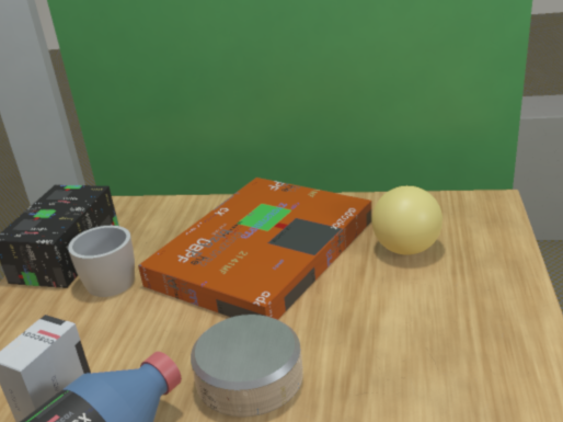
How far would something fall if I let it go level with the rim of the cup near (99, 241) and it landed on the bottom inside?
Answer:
4.7 cm
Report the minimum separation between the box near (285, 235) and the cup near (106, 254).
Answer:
0.9 cm
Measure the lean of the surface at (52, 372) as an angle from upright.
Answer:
0 degrees
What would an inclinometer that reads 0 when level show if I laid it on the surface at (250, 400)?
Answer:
90 degrees
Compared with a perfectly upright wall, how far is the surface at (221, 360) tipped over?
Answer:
90 degrees
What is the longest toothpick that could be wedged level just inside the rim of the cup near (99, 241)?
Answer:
5.3 cm
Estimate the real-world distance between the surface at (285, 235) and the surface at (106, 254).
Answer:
17.5 cm
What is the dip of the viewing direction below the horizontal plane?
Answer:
29 degrees
